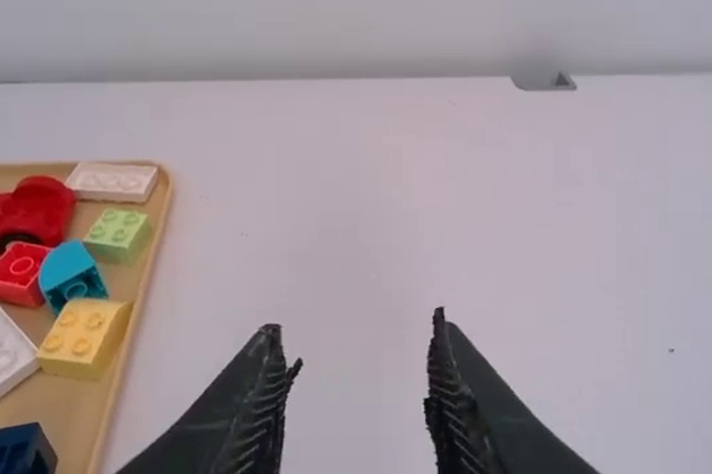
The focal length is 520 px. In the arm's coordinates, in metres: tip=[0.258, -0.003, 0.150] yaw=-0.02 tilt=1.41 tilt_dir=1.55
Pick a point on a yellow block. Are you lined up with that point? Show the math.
Yellow block: pixel (83, 337)
Going straight down, the gripper lands: below the picture
Gap right in the picture ≈ -0.148 m
Gap up in the picture ≈ 0.119 m
Picture right, in the arm's axes = (cos(yaw), sin(yaw)) = (cos(-0.02), sin(-0.02)) = (1.000, -0.020)
Picture up, in the arm's axes = (-sin(yaw), cos(yaw)) = (0.020, 1.000)
Move = gap right × picture right + gap up × picture up = -0.148 × (1.000, -0.020) + 0.119 × (0.020, 1.000) = (-0.146, 0.122) m
New position = tip + move = (0.258, -0.003) + (-0.146, 0.122) = (0.112, 0.119) m
Length of the move = √((-0.146)² + 0.122²) = 0.190 m
Lined up (within 0.02 m)? 0.190 ≥ 0.02, so no
